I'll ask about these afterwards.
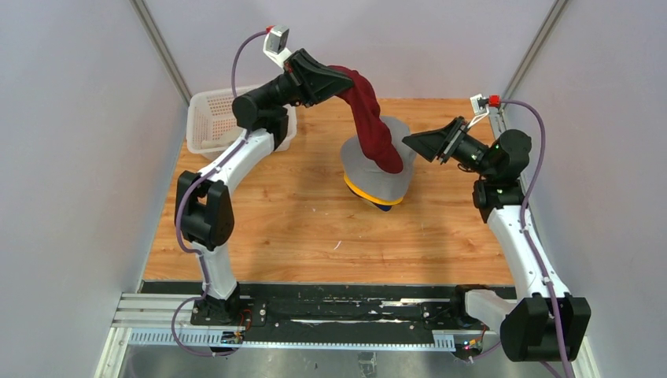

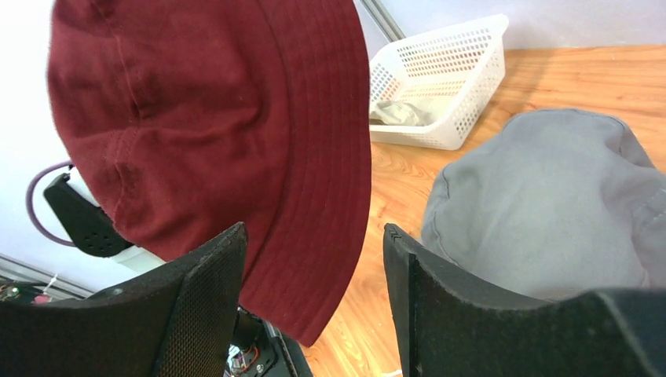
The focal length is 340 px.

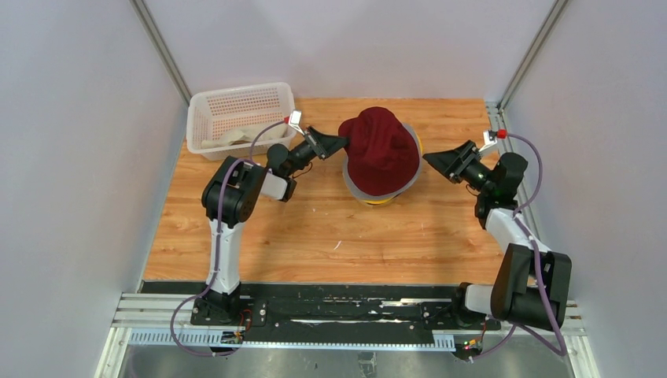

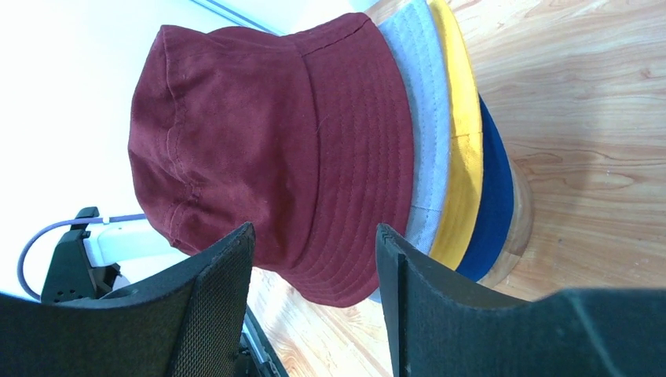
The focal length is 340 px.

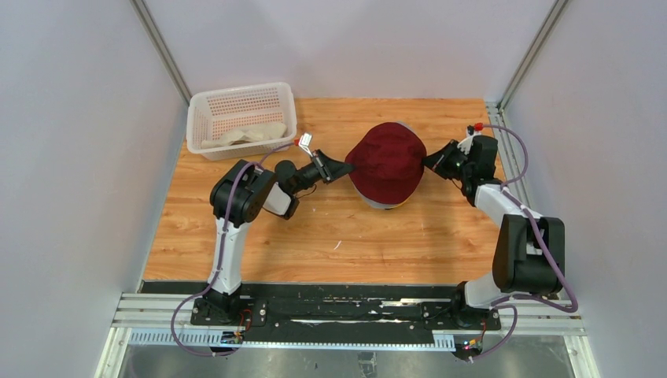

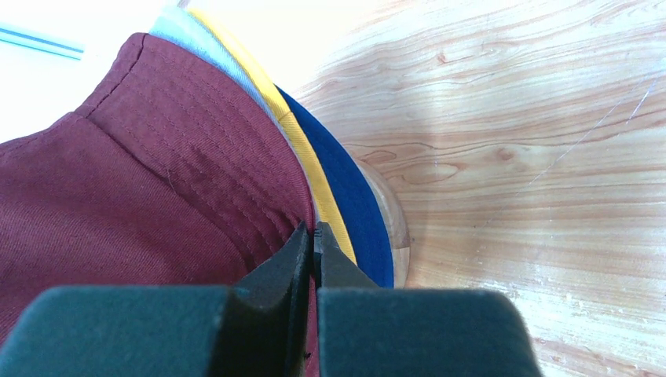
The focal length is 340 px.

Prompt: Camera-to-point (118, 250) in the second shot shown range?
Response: I'd say 46.4 cm.

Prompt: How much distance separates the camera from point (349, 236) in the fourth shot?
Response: Estimated at 19.4 cm.

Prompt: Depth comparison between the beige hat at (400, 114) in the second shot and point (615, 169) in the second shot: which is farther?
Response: The beige hat at (400, 114) in the second shot is the more distant one.

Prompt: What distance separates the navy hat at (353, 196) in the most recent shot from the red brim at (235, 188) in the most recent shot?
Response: About 5.7 cm.

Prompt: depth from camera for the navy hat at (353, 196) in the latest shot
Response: It's about 16.8 cm away.

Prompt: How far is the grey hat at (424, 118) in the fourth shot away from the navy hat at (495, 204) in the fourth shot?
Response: ~7.3 cm

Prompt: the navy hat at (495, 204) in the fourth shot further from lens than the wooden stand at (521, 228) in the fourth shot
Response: No.

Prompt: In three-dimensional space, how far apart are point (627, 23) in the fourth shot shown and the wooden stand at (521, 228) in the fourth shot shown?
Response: Around 17.9 cm.

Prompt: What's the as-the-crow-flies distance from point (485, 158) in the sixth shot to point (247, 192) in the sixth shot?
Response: ~15.4 cm

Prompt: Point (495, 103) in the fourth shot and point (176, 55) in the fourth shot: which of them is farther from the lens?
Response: Probably point (495, 103) in the fourth shot.

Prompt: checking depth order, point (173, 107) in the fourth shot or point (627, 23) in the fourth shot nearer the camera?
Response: The closer one is point (173, 107) in the fourth shot.

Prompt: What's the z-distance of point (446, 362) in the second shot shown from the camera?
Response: Maybe 7.1 cm.

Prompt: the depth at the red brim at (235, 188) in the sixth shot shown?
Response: It's 15.8 cm away.

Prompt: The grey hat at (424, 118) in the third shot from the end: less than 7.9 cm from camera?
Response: No.

